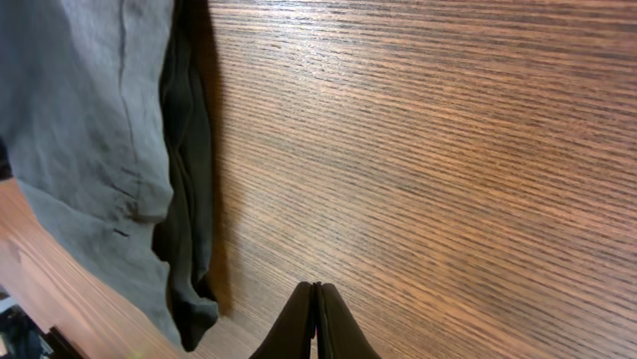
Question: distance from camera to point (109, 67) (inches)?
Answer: 6.9 inches.

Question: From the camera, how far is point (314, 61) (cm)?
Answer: Maybe 13.1 centimetres.

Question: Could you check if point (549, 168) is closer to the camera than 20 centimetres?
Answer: yep

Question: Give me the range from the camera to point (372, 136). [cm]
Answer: Estimated at 12.7 centimetres.

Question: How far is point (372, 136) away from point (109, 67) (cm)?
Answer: Just about 15.0 centimetres.

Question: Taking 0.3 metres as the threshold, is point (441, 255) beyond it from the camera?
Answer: nope

